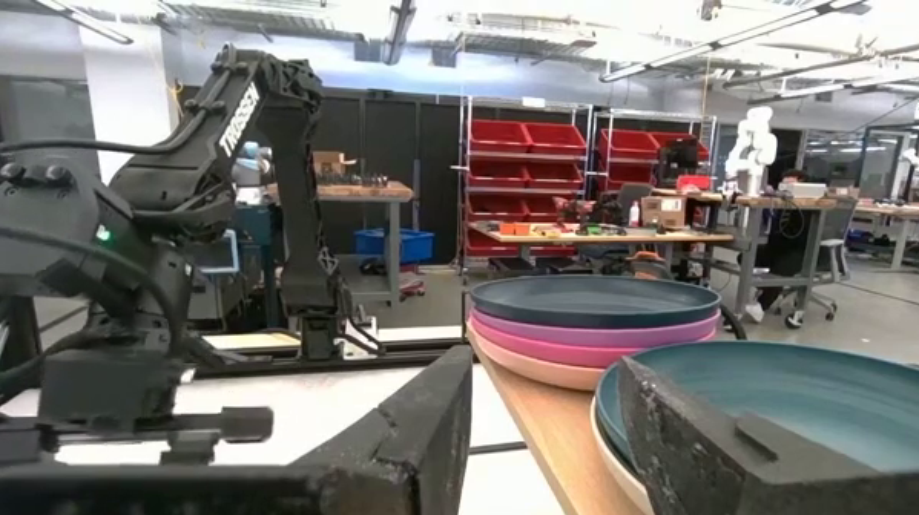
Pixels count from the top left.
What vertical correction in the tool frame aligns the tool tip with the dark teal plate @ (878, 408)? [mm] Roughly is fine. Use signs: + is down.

104

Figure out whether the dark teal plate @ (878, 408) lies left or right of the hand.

right

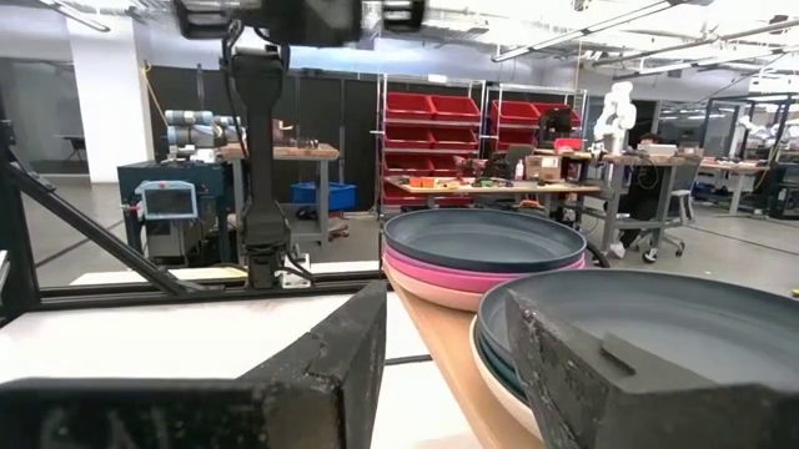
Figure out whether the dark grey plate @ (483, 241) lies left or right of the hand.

right

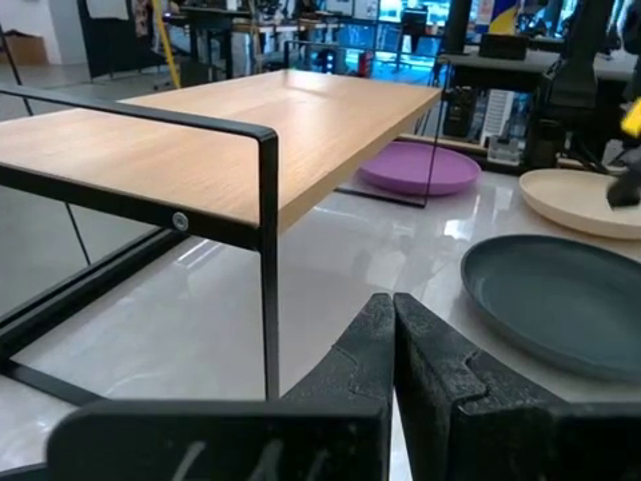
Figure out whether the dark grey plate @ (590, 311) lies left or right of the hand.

right

